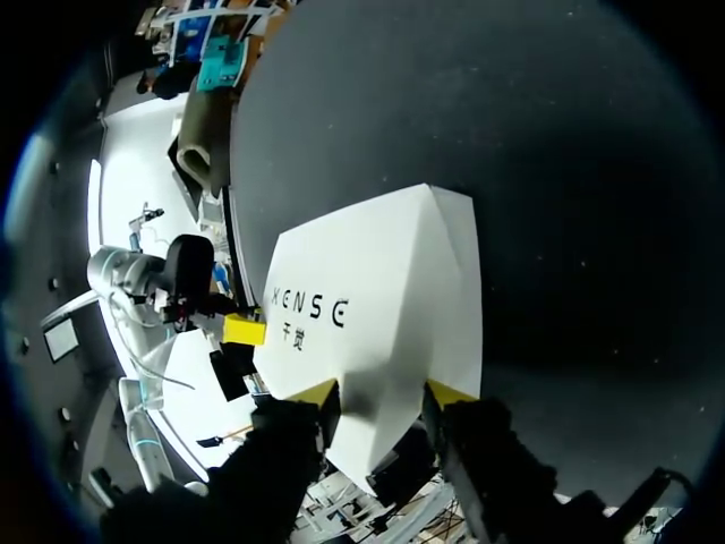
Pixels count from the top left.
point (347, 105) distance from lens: 17 centimetres
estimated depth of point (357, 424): 11 centimetres
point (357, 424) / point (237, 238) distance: 130 centimetres
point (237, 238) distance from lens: 111 centimetres
